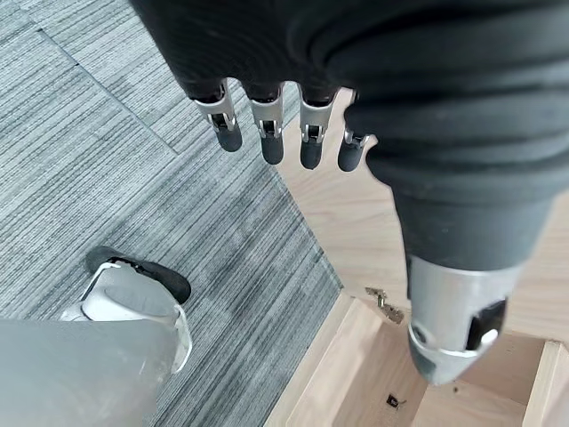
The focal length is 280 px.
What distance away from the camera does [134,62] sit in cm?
57.1

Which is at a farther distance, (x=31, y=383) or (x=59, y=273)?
(x=59, y=273)

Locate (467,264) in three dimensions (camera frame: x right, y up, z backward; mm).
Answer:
(37, -7, -58)

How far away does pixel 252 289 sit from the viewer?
631 millimetres

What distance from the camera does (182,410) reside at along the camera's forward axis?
548 mm

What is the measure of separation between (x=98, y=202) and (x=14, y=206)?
0.12 m

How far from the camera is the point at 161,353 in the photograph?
20.9 cm

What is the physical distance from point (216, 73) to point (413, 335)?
0.305 feet

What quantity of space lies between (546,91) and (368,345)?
71.7 cm

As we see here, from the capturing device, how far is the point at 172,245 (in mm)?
568

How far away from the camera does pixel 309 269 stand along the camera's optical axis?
69.6 centimetres

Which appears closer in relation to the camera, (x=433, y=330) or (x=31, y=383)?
(x=433, y=330)

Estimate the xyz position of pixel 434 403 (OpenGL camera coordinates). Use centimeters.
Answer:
(33.8, -40.9, -65.2)

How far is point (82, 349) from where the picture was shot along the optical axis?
0.488 feet

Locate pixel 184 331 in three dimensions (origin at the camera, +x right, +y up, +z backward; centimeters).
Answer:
(-10.6, -10.3, -28.0)

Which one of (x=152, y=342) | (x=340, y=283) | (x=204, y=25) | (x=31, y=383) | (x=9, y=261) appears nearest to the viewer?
(x=204, y=25)

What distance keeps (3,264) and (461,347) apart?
0.64 m

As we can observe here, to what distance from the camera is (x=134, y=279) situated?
28.0 cm

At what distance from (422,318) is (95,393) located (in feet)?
0.52

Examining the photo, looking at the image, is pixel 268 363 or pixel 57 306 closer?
pixel 57 306

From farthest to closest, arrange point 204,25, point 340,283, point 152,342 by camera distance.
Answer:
point 340,283, point 152,342, point 204,25

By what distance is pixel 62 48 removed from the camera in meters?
0.52

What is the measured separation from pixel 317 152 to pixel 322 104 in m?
0.04
